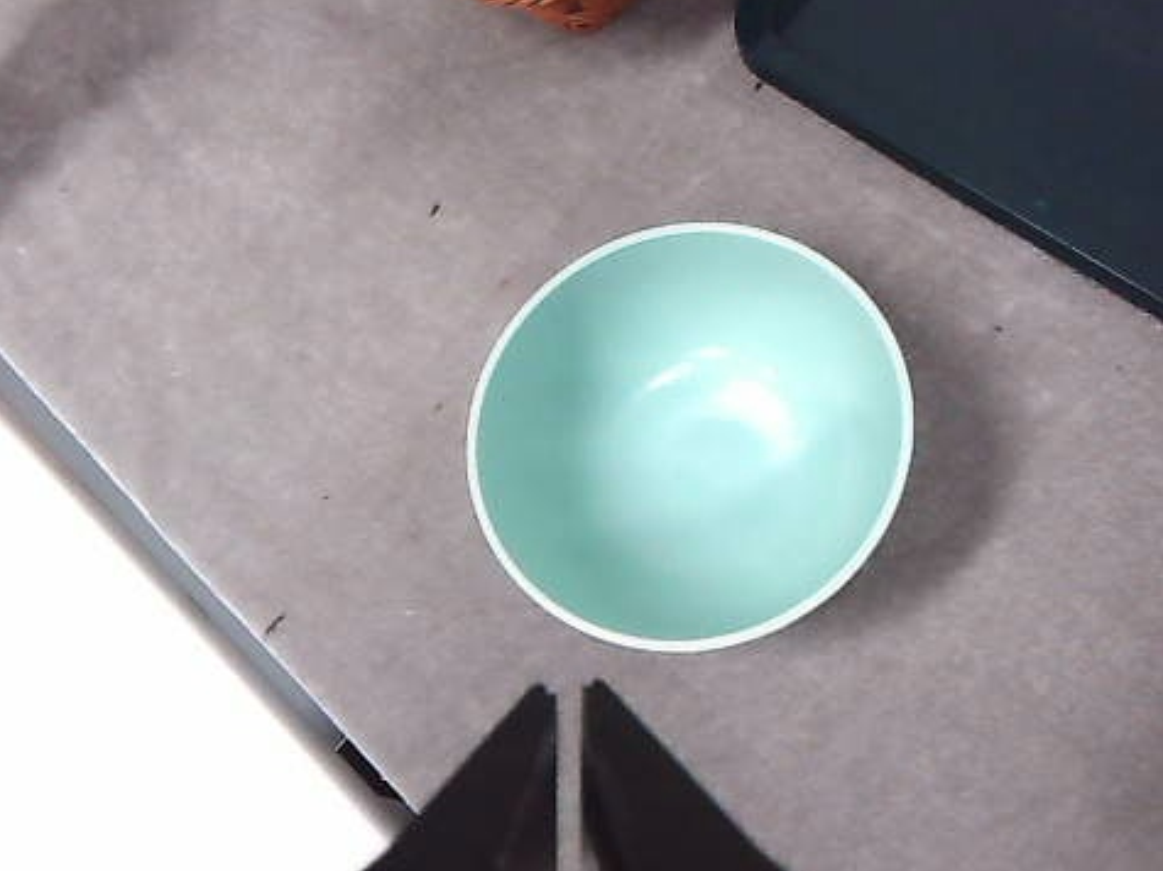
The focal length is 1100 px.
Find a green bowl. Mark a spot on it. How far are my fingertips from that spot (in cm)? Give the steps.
Where the fingertips would meet: pixel (572, 721), depth ~ 12.3 cm
Green bowl: pixel (691, 436), depth ~ 34.5 cm
Forward = object depth - fingertip depth = 34.5 - 12.3 = 22.2 cm
Right of the fingertips ~ 3.9 cm
Down from the fingertips ~ -3.6 cm
Total distance = sqrt(forward**2 + right**2 + down**2) = sqrt(22.2**2 + 3.9**2 + (-3.6)**2) = 22.8 cm
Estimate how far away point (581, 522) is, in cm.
33.7
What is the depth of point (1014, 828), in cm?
29.3
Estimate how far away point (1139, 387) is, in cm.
31.6
